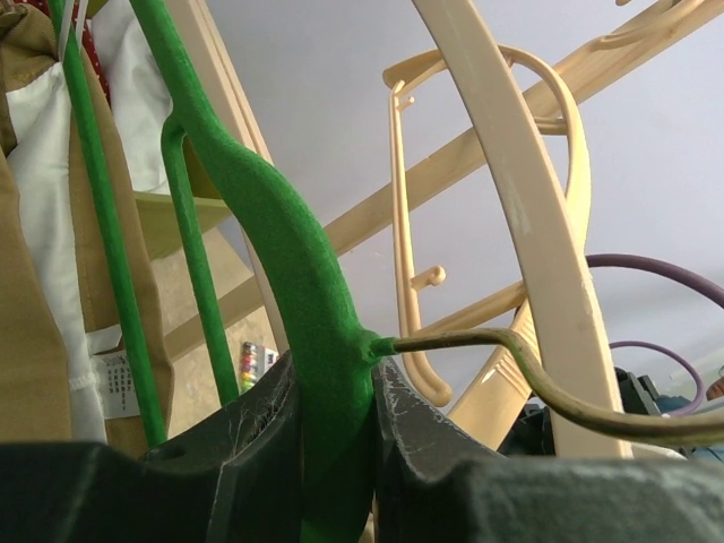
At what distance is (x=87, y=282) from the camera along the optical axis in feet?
0.716

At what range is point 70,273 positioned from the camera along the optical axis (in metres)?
0.215

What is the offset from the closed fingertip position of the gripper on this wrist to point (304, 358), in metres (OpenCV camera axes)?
(-0.006, -0.007, -0.041)

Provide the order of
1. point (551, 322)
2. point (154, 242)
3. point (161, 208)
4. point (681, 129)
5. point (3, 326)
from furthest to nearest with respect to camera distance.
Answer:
point (681, 129), point (154, 242), point (161, 208), point (3, 326), point (551, 322)

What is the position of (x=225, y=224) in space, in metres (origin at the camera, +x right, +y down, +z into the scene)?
(-0.219, -0.075, 0.784)

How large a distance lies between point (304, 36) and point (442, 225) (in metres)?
0.323

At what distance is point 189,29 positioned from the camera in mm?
227

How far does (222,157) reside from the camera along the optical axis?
11.6 centimetres

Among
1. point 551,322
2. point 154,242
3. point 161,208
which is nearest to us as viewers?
point 551,322

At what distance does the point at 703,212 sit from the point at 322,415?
2.605ft

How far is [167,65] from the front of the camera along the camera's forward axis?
13.3cm

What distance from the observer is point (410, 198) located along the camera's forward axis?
34.2cm

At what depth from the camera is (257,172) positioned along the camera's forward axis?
112mm

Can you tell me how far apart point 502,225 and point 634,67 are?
40.9 cm

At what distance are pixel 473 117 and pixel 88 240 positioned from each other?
0.176m

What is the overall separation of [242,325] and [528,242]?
616 millimetres

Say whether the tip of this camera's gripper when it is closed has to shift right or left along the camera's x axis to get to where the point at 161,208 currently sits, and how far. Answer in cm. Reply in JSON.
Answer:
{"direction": "left", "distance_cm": 18.0}

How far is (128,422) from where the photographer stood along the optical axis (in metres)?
0.217

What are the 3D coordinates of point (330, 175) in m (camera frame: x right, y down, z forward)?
(-0.046, -0.141, 0.722)

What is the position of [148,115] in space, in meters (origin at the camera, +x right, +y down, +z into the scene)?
(-0.224, -0.163, 0.509)

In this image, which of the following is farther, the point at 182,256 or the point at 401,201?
the point at 182,256

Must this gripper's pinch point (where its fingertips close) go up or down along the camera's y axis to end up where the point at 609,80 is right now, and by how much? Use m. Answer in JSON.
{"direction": "up", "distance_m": 0.139}

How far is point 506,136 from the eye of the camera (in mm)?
136

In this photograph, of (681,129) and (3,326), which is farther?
(681,129)

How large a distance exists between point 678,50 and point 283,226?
2.403 feet

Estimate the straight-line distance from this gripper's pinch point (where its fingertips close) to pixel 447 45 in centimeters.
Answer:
10.1

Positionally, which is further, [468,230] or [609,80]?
[468,230]
